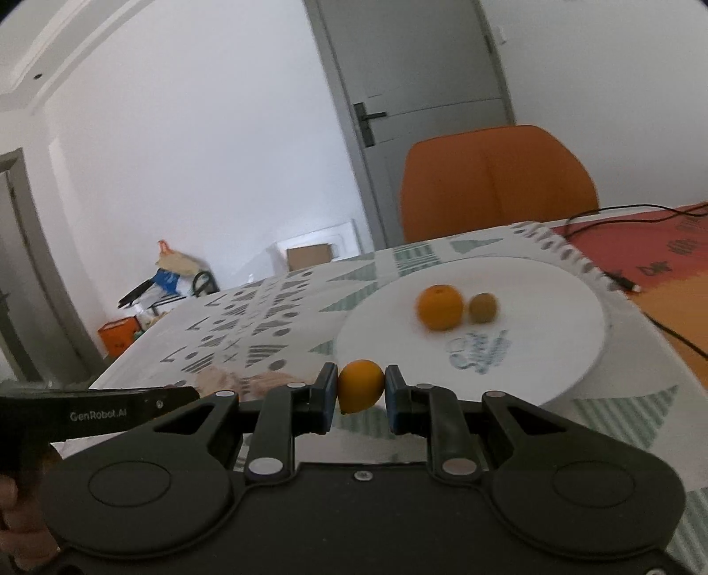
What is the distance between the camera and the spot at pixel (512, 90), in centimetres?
133.2 cm

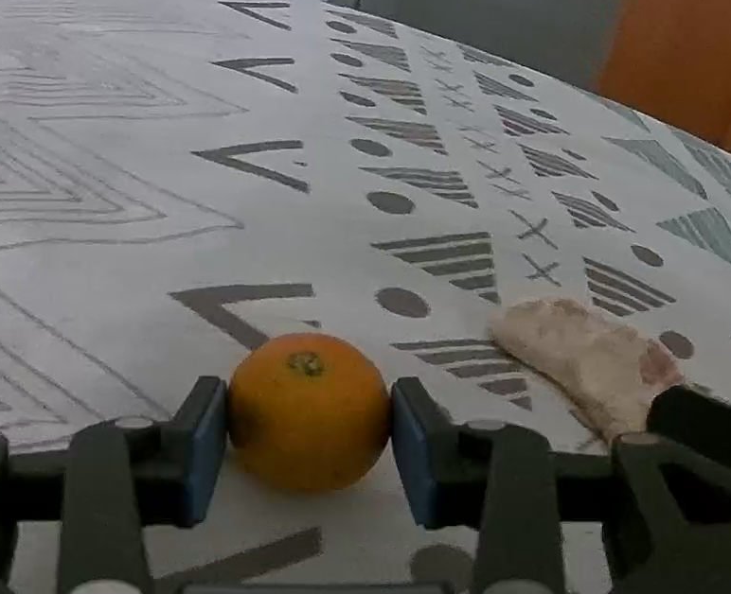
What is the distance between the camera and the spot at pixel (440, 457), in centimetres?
11.5 cm

